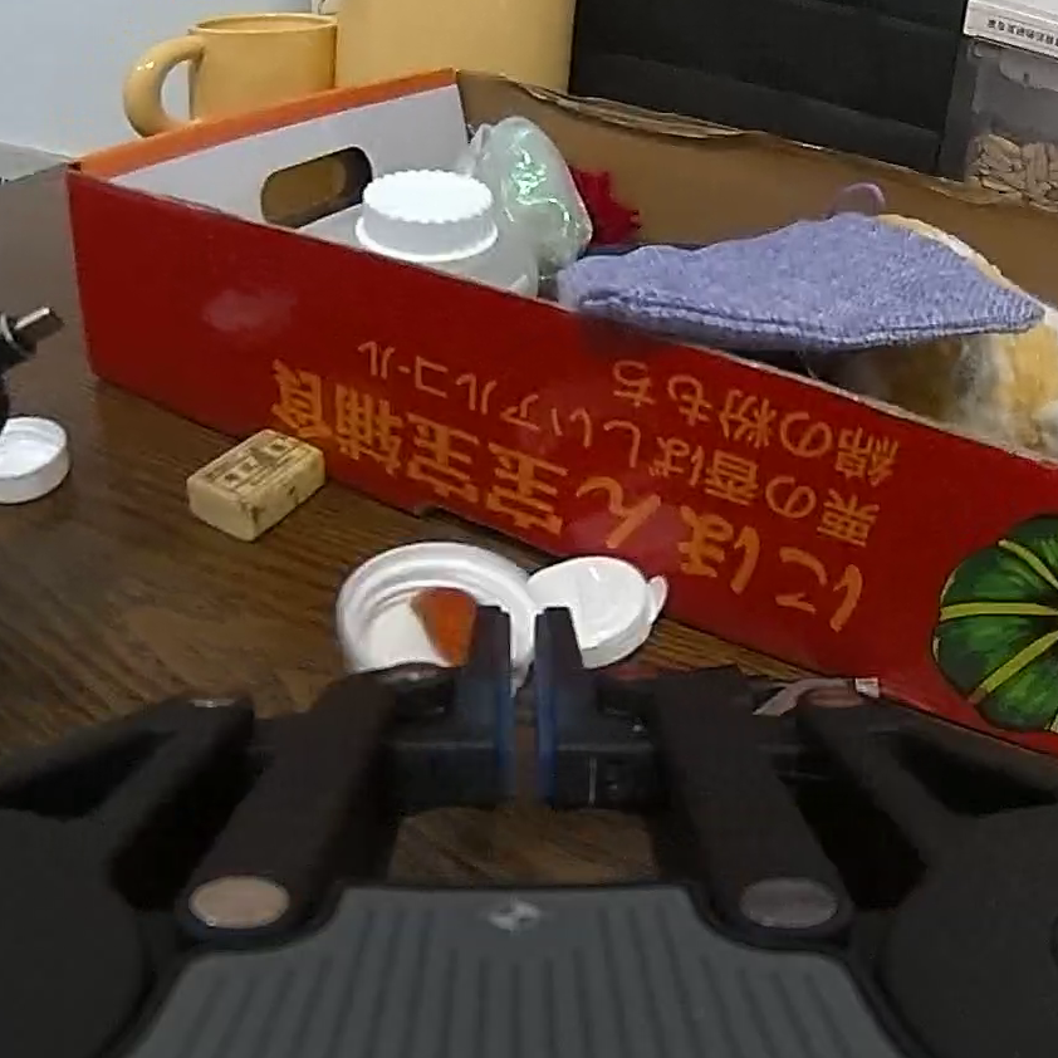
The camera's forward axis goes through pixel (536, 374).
Q: pos of the white-capped jar relative to cam, x right, y down, z forward, in cm
A: -2.4, -4.8, 25.2
